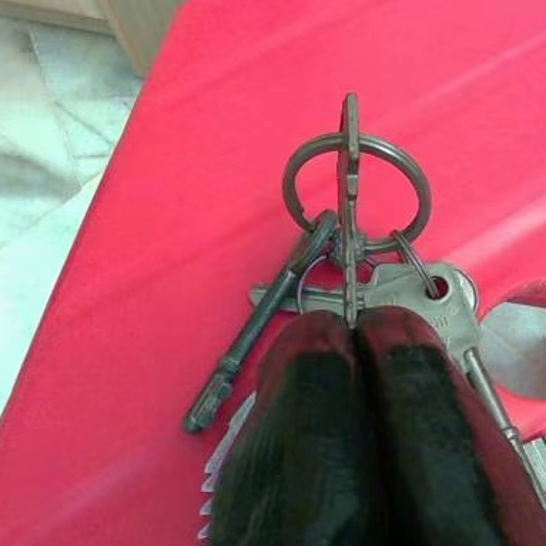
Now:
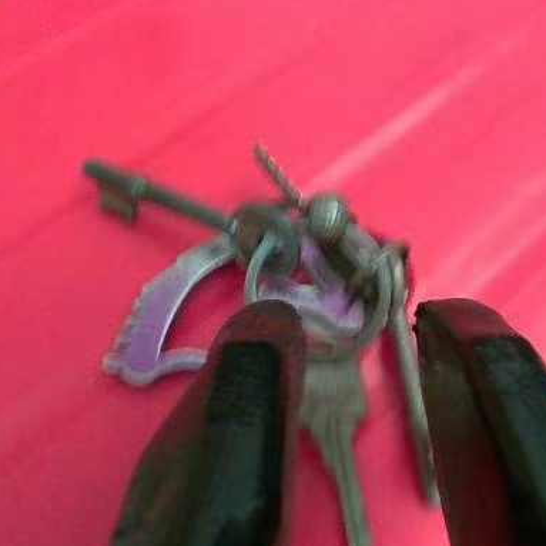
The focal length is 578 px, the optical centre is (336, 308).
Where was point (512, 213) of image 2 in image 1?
out of view
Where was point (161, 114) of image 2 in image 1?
hidden
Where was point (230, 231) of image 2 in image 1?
moved
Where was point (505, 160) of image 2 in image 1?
out of view
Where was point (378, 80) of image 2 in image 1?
out of view
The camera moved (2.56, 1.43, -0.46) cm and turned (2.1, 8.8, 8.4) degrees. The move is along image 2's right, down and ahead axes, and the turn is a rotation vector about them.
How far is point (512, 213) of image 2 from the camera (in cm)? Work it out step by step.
Match in image 1: out of view, so can't triangulate
Depth ≈ 15.6 cm
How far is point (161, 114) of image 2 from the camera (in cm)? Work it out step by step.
Match in image 1: hidden, so can't triangulate
Depth ≈ 16.9 cm
